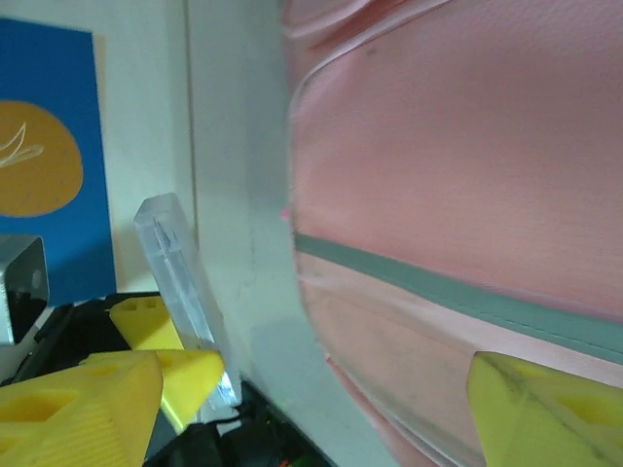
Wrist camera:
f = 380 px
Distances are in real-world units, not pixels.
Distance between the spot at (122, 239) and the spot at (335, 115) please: ~57.1 centimeters
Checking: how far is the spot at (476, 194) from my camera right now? ~11.4 centimeters
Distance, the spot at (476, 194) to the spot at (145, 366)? ~10.1 centimeters
